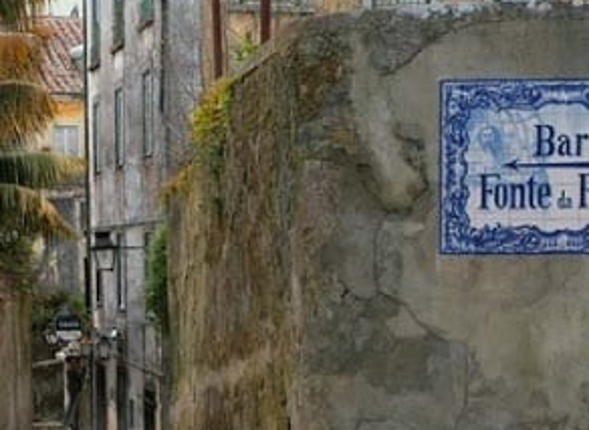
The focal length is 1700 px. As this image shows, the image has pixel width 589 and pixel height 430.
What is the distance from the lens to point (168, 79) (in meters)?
27.3

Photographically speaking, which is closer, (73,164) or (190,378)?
(190,378)

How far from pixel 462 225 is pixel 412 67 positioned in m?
0.94

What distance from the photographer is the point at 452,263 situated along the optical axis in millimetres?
9656

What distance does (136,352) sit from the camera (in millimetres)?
30970

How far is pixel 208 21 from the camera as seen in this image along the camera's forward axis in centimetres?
2666

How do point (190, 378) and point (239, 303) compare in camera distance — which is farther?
point (190, 378)

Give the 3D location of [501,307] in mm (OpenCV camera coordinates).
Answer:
(1179, 529, 9668)

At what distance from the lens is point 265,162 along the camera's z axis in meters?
10.8

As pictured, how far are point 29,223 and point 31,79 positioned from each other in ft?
6.84

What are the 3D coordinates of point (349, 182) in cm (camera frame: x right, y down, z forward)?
(32, -18, 972)

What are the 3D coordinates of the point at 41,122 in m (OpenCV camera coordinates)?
(-3.53, -1.29, 23.79)

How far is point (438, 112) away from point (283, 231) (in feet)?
4.14

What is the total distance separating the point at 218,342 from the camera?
12452mm

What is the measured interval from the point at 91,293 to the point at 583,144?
86.6 ft

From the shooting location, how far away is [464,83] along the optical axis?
9.67m

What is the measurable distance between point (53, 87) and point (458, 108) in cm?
3302

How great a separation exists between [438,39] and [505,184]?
907mm

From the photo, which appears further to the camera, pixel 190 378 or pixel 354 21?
pixel 190 378

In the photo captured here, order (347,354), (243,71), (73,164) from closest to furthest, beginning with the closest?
(347,354)
(243,71)
(73,164)

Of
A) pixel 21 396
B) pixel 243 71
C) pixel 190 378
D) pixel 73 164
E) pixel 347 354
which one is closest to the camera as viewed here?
pixel 347 354

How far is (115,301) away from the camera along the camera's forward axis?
3289 centimetres

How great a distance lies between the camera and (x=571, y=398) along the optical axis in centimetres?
971
